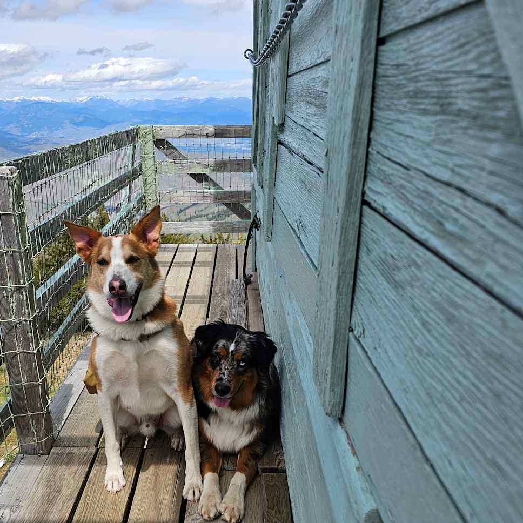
Edge to edge, the tan and white dog at (137, 347) spans 0.27m.
Edge to edge, the merle australian shepherd at (233, 409) spans 0.23m.
The Euclidean distance from the merle australian shepherd at (233, 409) to the tan and white dog at (137, 347) measures 0.32m.
